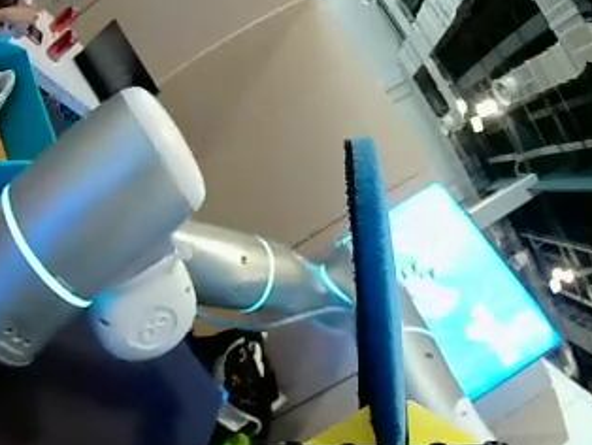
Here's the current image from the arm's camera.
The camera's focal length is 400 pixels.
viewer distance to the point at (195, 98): 8 ft
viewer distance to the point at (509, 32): 18 ft
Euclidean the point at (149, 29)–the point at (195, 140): 3 ft
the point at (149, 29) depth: 7 ft
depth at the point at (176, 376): 3 ft
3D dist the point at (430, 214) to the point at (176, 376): 5 ft
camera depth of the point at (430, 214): 6 ft
